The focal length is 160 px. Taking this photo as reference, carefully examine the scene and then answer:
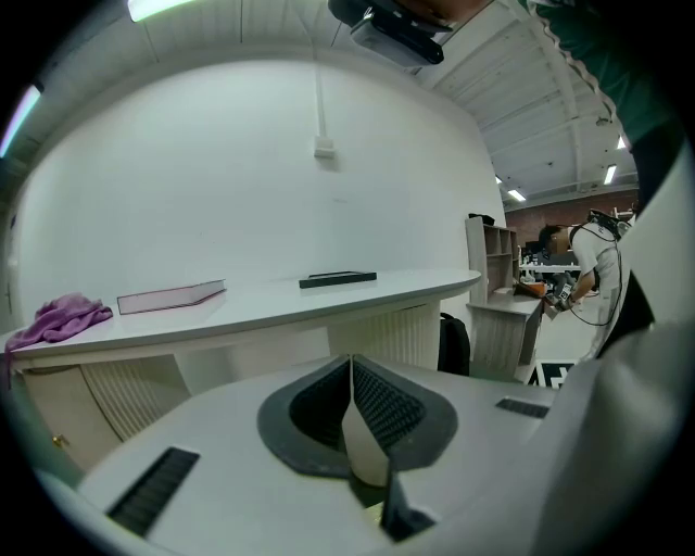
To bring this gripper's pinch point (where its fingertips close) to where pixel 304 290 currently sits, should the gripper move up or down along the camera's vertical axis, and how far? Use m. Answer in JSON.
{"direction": "up", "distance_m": 0.030}

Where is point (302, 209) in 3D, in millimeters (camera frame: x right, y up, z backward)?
(-189, 274, -618)

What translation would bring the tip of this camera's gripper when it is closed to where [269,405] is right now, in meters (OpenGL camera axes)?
(-0.041, 0.001, 0.057)

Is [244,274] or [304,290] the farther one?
[244,274]

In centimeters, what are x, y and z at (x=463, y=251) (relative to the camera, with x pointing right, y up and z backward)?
(77.5, 17.6, -98.4)

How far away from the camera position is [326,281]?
31.0 centimetres

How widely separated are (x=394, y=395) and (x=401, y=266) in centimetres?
76.4

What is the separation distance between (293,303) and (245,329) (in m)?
0.06

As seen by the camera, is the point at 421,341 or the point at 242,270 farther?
the point at 242,270

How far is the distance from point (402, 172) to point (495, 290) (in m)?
1.34

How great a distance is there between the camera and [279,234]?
1.938ft

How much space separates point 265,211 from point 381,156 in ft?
2.10

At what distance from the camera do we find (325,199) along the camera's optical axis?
2.126ft

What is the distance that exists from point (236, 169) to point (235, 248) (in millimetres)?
327

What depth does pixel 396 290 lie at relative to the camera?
0.658 feet

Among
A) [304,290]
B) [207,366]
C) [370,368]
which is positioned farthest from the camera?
[207,366]

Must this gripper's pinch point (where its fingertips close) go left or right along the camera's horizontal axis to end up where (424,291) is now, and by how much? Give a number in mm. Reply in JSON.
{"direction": "right", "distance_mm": 85}

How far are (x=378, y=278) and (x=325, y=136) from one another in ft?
2.46

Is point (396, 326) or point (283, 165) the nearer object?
point (396, 326)

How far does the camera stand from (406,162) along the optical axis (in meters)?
0.80

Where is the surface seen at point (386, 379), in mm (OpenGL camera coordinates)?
(19, -52, -75)

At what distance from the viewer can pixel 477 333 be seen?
3.399 feet

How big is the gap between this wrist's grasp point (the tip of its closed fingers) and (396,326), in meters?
0.19

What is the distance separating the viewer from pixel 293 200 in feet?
1.98

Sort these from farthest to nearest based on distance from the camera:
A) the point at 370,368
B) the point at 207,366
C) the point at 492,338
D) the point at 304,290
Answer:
the point at 492,338 → the point at 207,366 → the point at 304,290 → the point at 370,368

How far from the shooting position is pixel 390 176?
0.76 m

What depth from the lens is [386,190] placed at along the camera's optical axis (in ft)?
2.45
